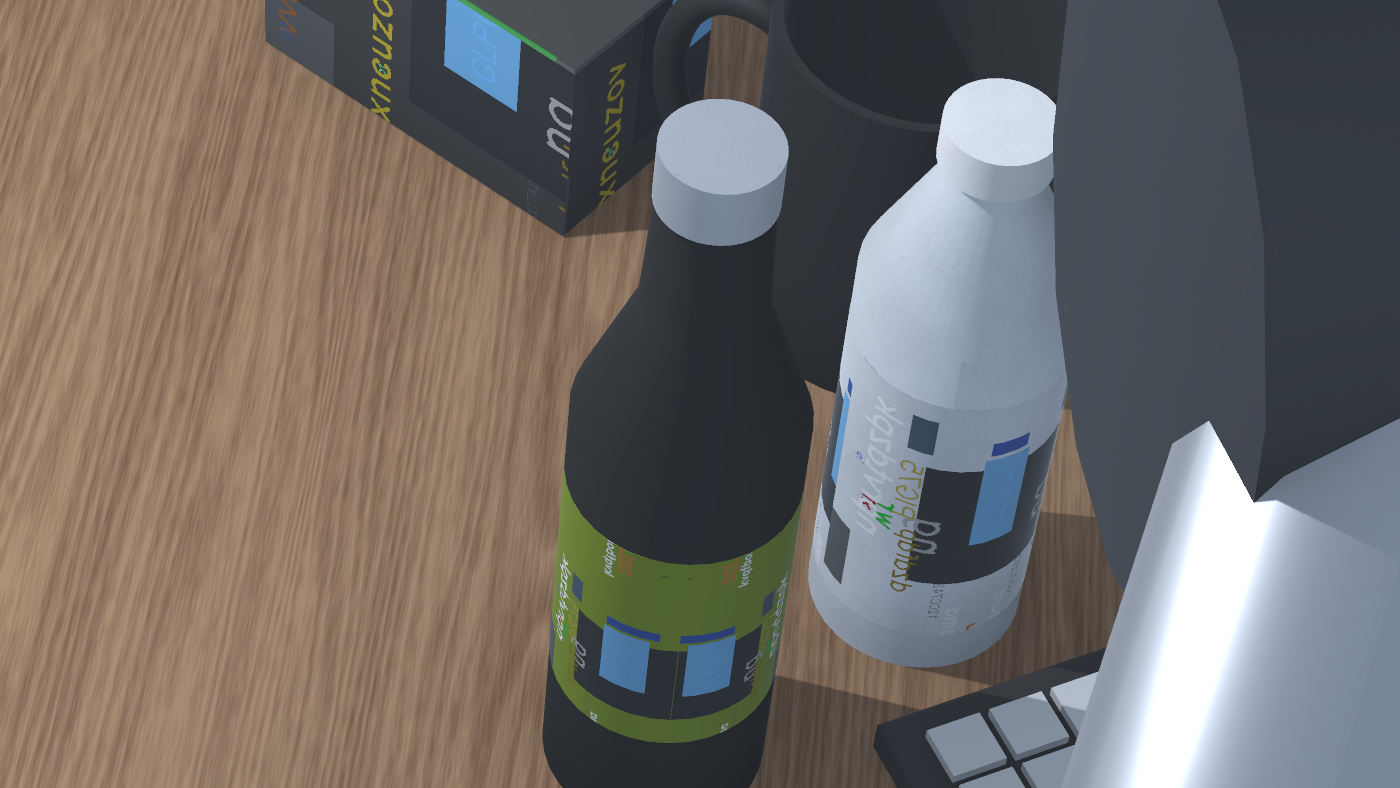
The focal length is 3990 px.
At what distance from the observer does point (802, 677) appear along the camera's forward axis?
1.096 m

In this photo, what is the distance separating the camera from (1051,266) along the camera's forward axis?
1.000m

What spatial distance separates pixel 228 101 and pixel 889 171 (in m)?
0.237

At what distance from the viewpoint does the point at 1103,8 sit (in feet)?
1.773

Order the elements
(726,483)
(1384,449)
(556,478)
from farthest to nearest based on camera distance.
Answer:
(556,478) → (726,483) → (1384,449)

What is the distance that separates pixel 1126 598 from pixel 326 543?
62.5cm

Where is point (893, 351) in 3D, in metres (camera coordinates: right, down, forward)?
(0.049, -0.011, 1.012)

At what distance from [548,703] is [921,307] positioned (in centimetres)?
15.1

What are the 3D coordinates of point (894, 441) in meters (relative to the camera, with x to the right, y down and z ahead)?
(0.050, 0.012, 1.034)

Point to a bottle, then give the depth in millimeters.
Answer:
[682, 483], 952 millimeters

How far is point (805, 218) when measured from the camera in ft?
3.673

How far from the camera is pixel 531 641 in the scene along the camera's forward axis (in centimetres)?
109.7

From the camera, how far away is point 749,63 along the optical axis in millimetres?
1248

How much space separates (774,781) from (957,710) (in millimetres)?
53

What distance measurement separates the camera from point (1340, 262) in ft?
1.568

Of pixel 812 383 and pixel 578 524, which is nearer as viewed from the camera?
pixel 578 524

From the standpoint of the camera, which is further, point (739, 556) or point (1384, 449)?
point (739, 556)

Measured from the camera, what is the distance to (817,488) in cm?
113.9
